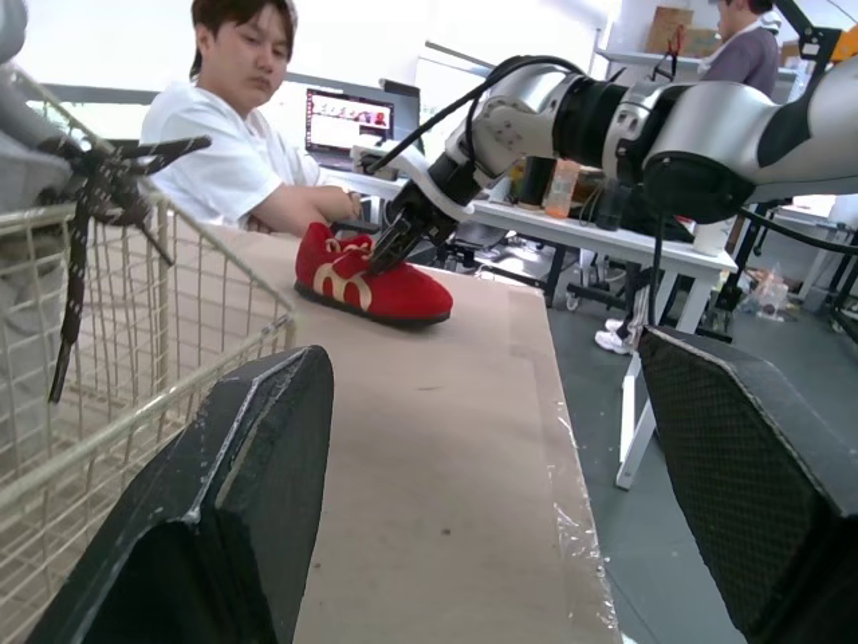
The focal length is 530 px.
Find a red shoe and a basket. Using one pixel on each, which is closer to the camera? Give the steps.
Red shoe: pixel (400, 295), depth ~ 47.7 cm
Basket: pixel (165, 329), depth ~ 27.4 cm
Depths: 27.4 < 47.7
Closer: basket
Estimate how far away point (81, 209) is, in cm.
17.1
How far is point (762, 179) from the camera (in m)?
0.311
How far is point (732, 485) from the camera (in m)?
0.070
